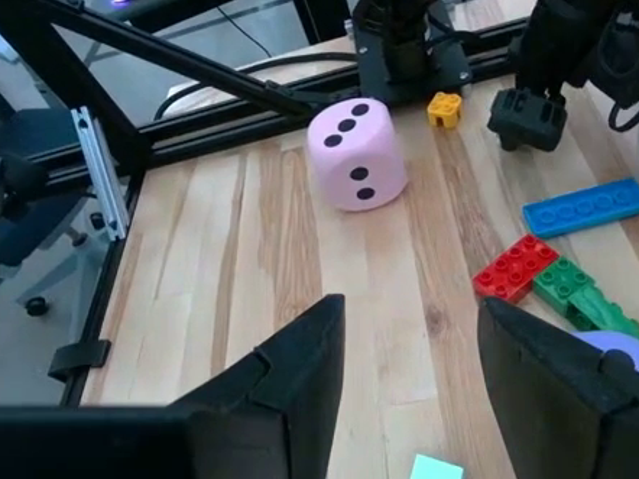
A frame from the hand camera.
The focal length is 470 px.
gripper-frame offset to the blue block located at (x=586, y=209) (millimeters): right 171; down 64; forward 284
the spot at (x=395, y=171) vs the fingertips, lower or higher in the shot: higher
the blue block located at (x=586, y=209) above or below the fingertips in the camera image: above
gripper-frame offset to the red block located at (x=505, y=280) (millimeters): right 94; down 107; forward 236
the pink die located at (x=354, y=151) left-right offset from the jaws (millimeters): left 25
